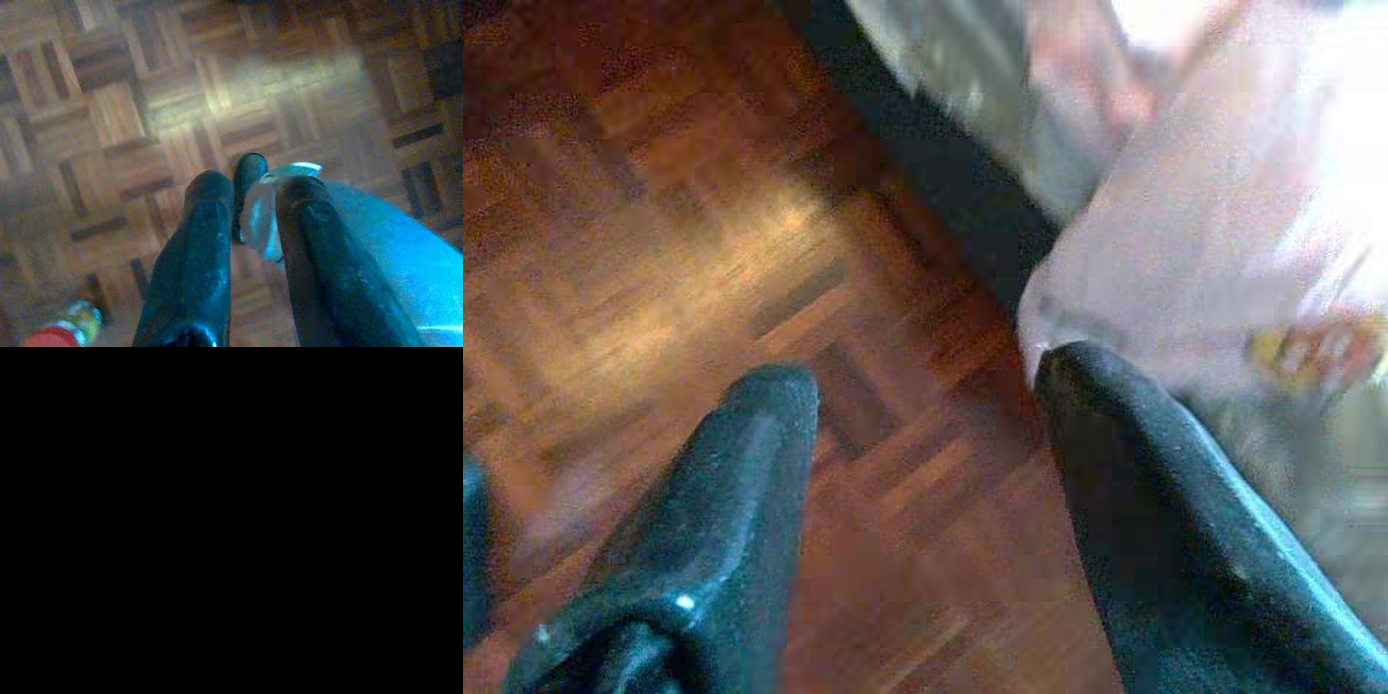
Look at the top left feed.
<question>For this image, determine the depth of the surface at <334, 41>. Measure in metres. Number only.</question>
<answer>0.637</answer>
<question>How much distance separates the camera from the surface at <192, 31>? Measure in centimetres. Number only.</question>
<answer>62.3</answer>
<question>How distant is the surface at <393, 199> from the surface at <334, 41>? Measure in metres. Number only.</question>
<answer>0.384</answer>
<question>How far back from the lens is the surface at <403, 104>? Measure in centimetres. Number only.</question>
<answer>65.3</answer>
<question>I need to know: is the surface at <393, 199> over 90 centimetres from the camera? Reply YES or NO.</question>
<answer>NO.</answer>
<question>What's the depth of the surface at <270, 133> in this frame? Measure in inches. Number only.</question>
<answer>25.2</answer>
